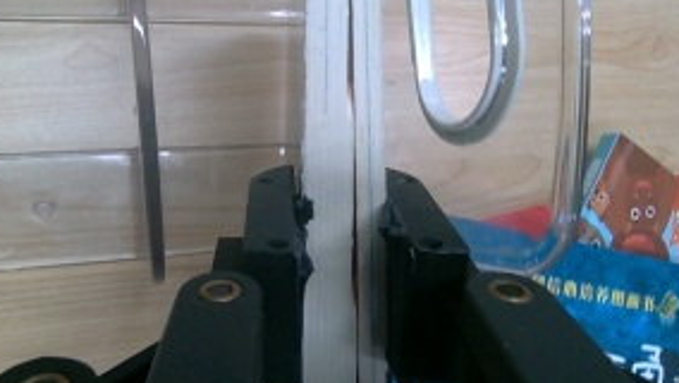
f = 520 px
The camera is separated from the point at (x=63, y=180) by 20 cm.
The distance separating the point at (x=398, y=353) and the point at (x=46, y=381) is roughly 5 cm.
distance from the point at (x=355, y=51) to the point at (x=3, y=360) is roughly 19 cm
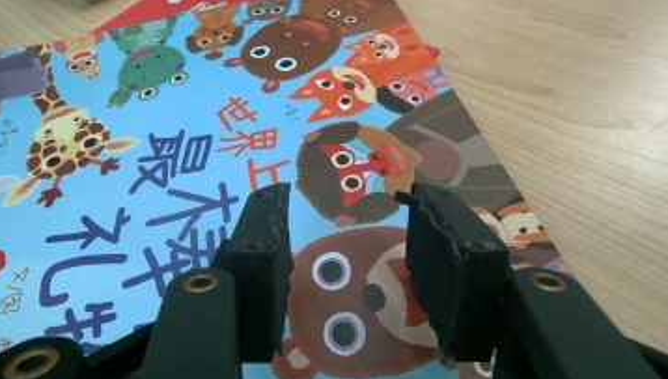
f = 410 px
The camera is separated from the point at (x=590, y=284) by 13 cm.
The distance separating the point at (x=590, y=284) and the point at (x=174, y=55) is roughly 19 cm.
distance from the point at (x=340, y=342) to the point at (x=592, y=168) is roughly 12 cm
